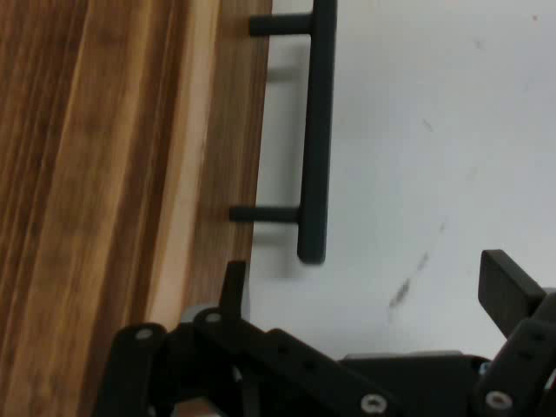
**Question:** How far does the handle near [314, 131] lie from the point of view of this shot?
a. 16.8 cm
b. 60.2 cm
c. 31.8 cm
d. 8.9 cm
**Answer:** c

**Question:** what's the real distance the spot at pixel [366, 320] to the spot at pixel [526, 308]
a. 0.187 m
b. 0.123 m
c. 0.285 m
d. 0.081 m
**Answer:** a

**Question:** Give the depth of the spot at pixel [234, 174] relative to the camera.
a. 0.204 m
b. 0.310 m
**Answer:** b

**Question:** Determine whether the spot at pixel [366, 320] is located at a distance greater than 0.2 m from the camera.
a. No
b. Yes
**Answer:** b

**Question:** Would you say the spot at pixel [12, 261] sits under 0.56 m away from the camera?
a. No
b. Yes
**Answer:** b

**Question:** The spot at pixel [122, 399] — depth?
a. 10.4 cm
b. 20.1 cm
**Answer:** a

